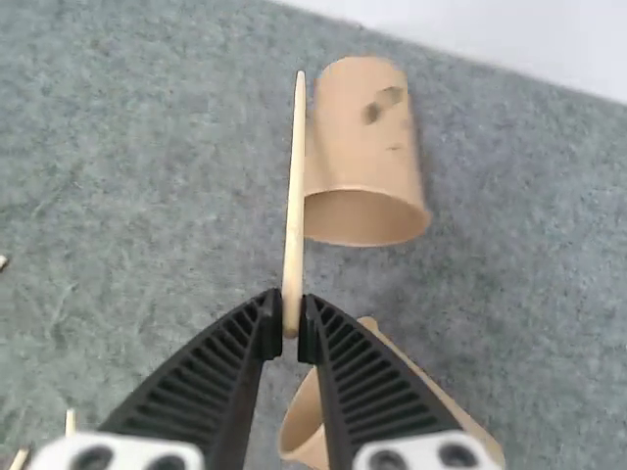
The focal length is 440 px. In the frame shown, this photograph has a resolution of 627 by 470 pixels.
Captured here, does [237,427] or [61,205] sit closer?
[237,427]

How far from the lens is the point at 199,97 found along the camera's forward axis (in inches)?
10.86

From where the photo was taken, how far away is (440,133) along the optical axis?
11.43 inches

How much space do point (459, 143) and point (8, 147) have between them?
0.899 ft

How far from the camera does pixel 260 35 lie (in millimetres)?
291

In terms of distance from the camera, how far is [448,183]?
282 mm

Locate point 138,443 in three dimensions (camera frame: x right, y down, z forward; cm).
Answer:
(-3.0, 3.4, 7.3)

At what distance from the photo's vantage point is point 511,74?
0.309 metres

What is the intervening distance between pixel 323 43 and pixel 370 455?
10.88 inches

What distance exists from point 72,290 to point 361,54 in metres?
0.229

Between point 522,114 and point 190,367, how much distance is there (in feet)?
0.935

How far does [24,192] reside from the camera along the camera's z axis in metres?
0.250

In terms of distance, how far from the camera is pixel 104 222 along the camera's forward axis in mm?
251

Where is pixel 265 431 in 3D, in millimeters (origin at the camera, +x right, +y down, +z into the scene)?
(-31, 104, 236)

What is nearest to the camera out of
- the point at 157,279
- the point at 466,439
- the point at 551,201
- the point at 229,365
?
the point at 466,439

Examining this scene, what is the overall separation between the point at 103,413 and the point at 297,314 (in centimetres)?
15.8

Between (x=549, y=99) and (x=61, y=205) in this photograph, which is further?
(x=549, y=99)

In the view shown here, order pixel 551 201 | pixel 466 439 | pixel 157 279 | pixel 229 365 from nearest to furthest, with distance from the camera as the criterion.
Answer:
pixel 466 439 < pixel 229 365 < pixel 157 279 < pixel 551 201

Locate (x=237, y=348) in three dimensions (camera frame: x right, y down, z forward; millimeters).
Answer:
(-21, 27, 107)

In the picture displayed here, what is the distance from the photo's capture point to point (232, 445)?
3.35 inches

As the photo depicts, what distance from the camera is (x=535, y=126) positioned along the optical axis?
0.985 feet

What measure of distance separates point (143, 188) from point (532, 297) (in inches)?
9.53

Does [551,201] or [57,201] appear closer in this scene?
[57,201]
